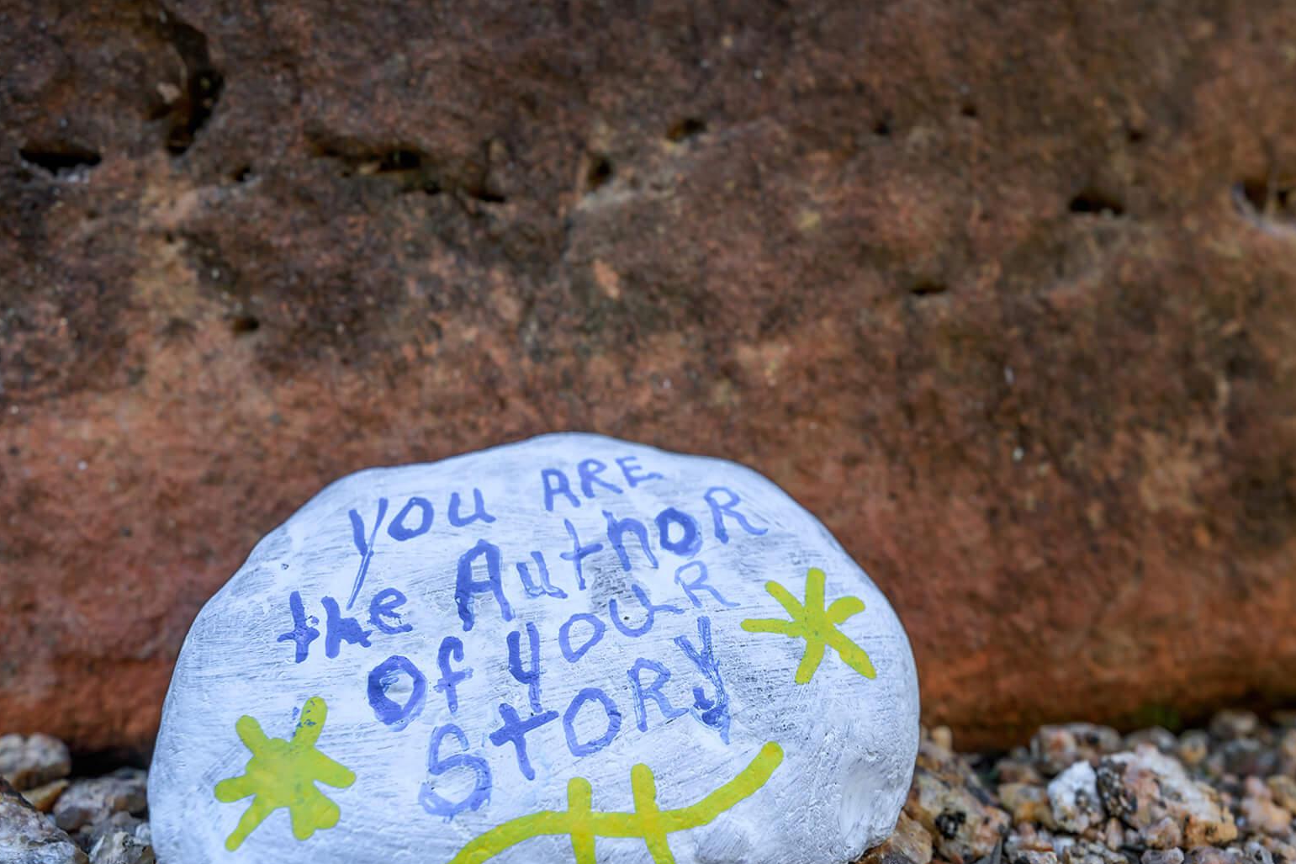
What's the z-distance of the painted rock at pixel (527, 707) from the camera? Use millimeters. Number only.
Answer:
162
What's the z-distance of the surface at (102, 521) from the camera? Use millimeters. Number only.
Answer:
203
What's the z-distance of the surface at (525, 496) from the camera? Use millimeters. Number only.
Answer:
184
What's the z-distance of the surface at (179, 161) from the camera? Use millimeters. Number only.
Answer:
206
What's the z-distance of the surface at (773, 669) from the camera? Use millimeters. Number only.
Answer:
171
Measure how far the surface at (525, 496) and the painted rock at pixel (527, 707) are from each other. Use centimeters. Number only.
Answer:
3.6
